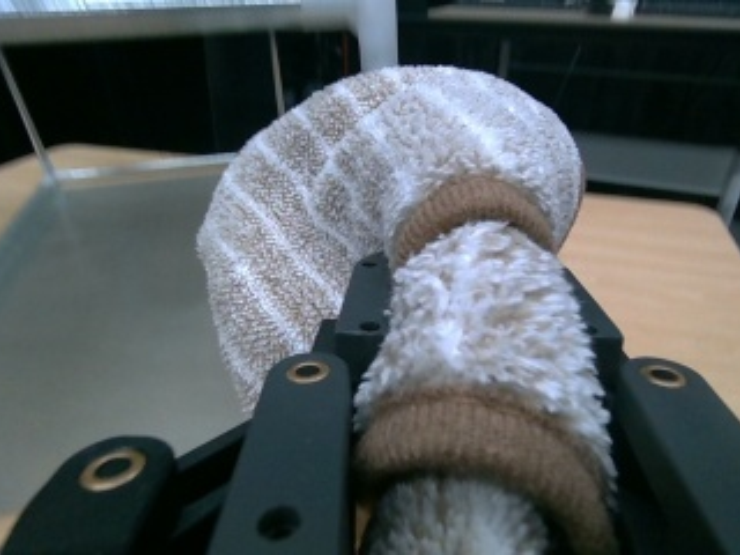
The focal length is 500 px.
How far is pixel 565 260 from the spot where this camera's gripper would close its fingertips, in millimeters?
321

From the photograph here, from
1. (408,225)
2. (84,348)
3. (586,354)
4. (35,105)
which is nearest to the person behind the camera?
(586,354)

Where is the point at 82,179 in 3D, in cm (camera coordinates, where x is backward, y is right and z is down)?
(-59.6, -32.3, -11.1)

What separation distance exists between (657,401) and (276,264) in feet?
0.309

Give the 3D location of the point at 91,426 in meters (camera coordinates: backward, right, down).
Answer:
(-0.276, -0.145, 0.078)

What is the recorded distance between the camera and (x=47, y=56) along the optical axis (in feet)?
4.322

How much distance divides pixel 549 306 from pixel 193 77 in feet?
5.461

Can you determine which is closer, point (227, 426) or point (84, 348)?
point (227, 426)

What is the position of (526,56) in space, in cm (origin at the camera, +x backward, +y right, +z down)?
(-162.3, 52.0, -73.4)

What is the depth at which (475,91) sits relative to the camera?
0.117 metres

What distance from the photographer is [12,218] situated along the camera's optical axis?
50.8 centimetres

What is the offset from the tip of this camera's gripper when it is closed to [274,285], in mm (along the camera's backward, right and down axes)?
(-18, -43, -5)

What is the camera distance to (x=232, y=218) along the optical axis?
0.472 ft

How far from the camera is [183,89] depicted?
1.526 metres

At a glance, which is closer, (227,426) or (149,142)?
(227,426)

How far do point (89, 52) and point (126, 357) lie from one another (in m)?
1.349

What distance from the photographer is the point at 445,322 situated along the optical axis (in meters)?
0.070

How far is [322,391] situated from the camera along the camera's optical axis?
0.072 meters

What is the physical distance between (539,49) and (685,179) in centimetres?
62.4

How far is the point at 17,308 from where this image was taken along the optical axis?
1.234ft

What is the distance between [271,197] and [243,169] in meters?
0.015

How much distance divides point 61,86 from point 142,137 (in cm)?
22.0

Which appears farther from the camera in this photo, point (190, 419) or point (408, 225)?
point (190, 419)

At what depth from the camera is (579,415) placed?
0.061m

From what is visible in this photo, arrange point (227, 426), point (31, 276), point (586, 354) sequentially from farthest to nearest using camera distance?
point (31, 276) > point (227, 426) > point (586, 354)

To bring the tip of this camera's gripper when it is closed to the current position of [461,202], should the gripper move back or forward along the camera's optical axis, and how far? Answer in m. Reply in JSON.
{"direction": "back", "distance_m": 0.022}

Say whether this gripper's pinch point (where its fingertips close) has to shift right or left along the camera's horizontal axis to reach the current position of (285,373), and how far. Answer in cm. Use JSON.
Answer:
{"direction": "left", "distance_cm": 3.1}
